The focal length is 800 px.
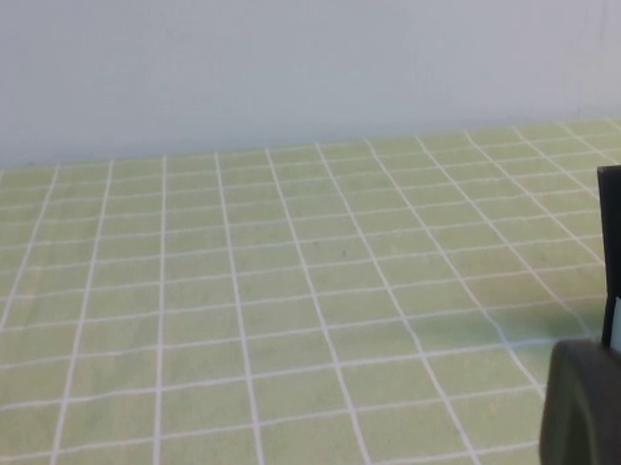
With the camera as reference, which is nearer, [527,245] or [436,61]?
[527,245]

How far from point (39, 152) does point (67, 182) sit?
51mm

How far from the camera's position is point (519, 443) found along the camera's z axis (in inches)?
15.51

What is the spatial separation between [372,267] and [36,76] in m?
0.387

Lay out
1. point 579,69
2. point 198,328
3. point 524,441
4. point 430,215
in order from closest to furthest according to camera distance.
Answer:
1. point 524,441
2. point 198,328
3. point 430,215
4. point 579,69

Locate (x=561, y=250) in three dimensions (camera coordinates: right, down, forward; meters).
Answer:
(0.181, 0.013, 0.583)

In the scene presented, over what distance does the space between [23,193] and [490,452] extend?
520mm

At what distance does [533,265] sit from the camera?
0.565 m

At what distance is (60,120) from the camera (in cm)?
77.2

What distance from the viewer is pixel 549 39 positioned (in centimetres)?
78.2

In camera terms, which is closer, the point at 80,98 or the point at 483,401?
the point at 483,401

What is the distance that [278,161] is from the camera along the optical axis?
0.791 metres

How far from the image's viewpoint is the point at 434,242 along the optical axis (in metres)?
0.605

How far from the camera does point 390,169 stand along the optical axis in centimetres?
75.7

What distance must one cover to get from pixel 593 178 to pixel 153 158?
41.9cm

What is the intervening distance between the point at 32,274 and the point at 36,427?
0.626ft

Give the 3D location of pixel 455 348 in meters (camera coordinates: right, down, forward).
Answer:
(0.085, 0.068, 0.473)

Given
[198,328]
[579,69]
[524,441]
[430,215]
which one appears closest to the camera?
[524,441]

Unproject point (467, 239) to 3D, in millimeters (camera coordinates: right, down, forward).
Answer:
(118, 6, 607)

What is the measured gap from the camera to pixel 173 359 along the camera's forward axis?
1.560 feet

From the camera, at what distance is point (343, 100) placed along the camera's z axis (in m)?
0.793

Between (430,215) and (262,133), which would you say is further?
(262,133)

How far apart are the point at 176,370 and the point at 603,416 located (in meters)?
0.411
